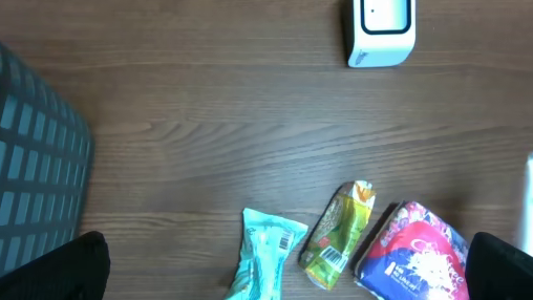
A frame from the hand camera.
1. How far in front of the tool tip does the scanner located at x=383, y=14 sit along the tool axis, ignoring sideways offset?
0.421 meters
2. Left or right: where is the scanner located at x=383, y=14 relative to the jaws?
right
